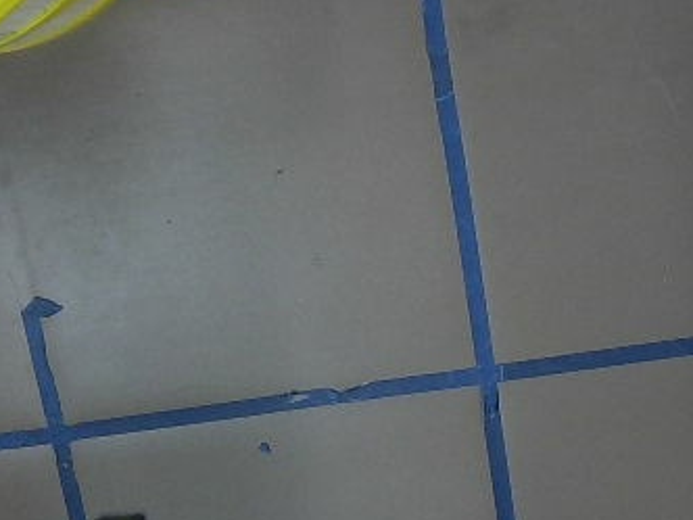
The z-distance from the camera to the spot at pixel 460,274 is 525 mm.
The z-distance from the camera to the spot at pixel 291,262 is 530 mm.
Measured in 3D, the distance from the spot at pixel 531,418 to the spot at pixel 460,274 is 91 mm.
From the lens, the spot at pixel 259,51 is about 502 mm away.
From where the picture was taken, the spot at pixel 531,418 is about 543 mm away.
A string stretched from the spot at pixel 566,500 to the spot at pixel 664,161 would measure 197 mm.
The depth at the spot at pixel 566,500 is 553 mm.
